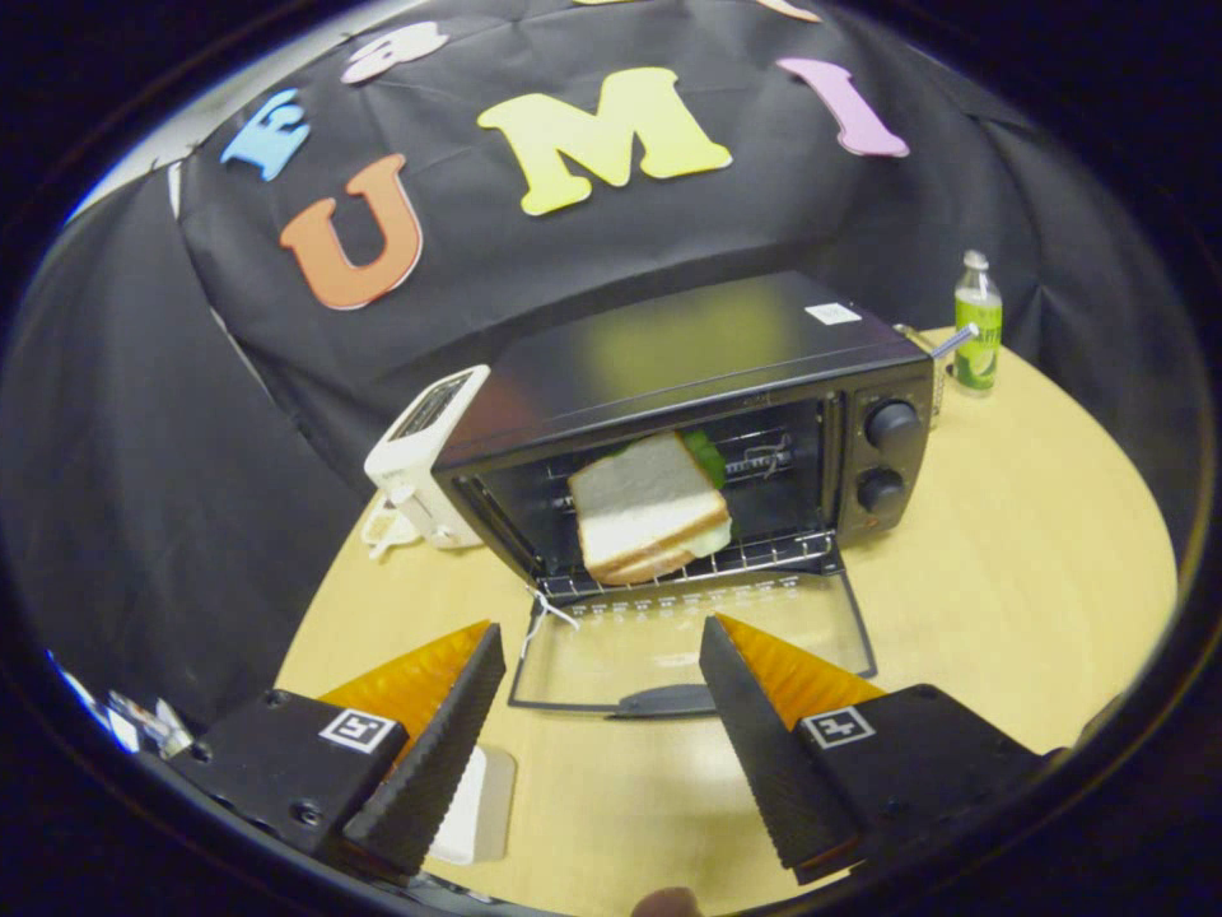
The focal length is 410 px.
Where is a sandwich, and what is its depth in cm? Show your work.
Position in the image: (652, 511)
Edges: (579, 541), (711, 480)
Size in the image = sqrt((711 - 579)^2 + (541 - 480)^2) = 145 px
True size ≈ 10.4 cm
Distance = focal length * true size / size in the image = 410 * 10.4 / 145 = 29.4 cm
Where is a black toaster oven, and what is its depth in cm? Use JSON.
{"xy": [754, 361], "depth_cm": 22.8}
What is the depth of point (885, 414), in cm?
19.4
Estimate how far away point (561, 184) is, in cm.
48.0
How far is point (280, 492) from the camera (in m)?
0.700
